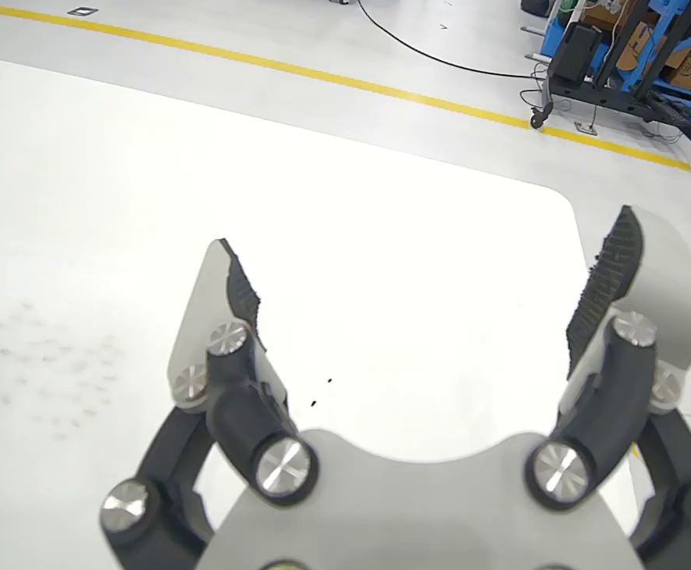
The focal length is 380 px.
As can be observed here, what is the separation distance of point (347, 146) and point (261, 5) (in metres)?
2.648

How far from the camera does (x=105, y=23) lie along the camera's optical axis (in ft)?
6.423

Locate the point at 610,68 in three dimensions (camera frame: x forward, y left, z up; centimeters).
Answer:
(167.8, -145.8, 117.9)

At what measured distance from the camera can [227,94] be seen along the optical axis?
65.60 inches

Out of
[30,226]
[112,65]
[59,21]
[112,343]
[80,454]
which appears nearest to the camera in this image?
[80,454]

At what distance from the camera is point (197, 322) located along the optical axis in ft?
0.333

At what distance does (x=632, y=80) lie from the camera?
1904 millimetres

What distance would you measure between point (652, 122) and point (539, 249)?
2.564m

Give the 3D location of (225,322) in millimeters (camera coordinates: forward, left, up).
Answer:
(100, 29, -9)

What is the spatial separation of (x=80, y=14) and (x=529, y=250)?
9.176 ft

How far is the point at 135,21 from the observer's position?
199.2 cm

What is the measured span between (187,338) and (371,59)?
7.739 feet

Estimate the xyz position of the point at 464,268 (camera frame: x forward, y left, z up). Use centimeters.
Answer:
(32.4, -10.6, 1.4)

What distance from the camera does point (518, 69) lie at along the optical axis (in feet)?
7.196

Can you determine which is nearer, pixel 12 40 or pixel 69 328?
pixel 69 328

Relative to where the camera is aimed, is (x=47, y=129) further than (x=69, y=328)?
Yes

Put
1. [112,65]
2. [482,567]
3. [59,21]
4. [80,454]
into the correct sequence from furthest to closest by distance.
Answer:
[59,21], [112,65], [80,454], [482,567]

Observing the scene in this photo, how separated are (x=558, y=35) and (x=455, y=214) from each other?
9.892 feet

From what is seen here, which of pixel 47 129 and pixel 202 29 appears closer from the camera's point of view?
pixel 47 129

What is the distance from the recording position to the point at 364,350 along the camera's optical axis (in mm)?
279

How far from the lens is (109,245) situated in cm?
31.6

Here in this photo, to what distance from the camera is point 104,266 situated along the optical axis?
1.000ft

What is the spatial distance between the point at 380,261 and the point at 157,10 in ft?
8.795
